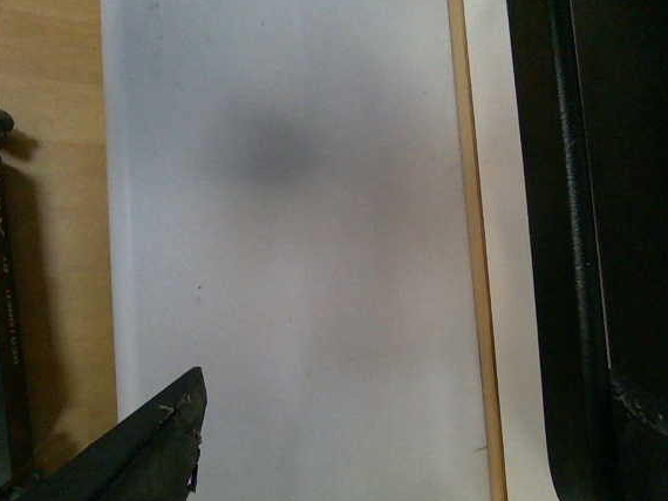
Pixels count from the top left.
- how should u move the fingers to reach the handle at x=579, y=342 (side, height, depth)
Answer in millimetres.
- 36 millimetres right; 15 millimetres up; 5 millimetres back
